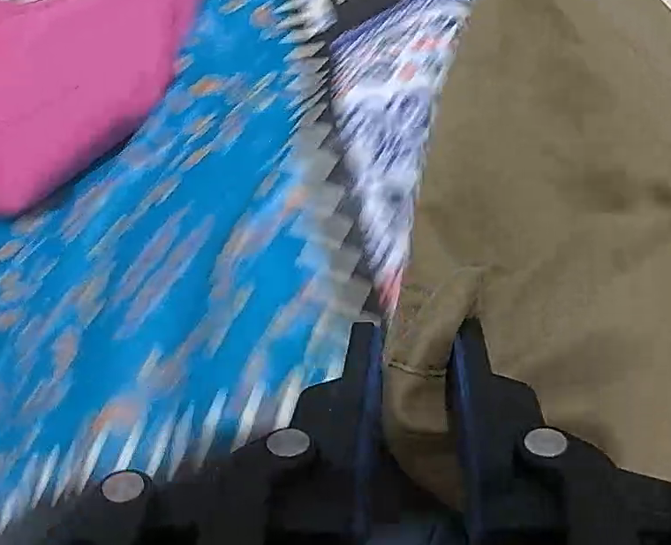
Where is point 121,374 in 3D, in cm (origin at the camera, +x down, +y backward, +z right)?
(3.0, -14.7, -6.2)

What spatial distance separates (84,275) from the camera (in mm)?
177

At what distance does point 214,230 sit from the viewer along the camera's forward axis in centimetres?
15.8

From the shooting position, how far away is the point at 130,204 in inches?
7.25

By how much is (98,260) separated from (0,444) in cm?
10.3

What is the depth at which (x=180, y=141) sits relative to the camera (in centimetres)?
19.1

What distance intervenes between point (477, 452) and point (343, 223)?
0.269 feet

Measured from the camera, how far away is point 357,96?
0.527 ft

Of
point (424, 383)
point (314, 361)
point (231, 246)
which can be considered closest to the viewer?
point (424, 383)

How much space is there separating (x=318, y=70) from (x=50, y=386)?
0.142m

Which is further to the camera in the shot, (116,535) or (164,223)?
(164,223)

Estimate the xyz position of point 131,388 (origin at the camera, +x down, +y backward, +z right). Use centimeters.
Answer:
(3.3, -14.3, -5.8)

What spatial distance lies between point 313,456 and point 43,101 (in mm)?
252

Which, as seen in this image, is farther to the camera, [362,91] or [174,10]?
[174,10]

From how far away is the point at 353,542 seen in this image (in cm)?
6.8

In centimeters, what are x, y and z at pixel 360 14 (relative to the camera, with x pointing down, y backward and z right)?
(-9.7, -18.9, 0.8)

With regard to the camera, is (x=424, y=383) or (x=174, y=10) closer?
(x=424, y=383)

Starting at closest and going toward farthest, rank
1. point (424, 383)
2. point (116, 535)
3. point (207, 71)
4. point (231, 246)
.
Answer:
point (116, 535) → point (424, 383) → point (231, 246) → point (207, 71)

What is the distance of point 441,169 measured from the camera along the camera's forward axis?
136mm

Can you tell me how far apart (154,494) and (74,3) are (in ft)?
1.036

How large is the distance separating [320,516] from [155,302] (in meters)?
0.100

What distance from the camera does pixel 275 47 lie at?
0.201 m

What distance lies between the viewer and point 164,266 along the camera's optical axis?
0.160 meters
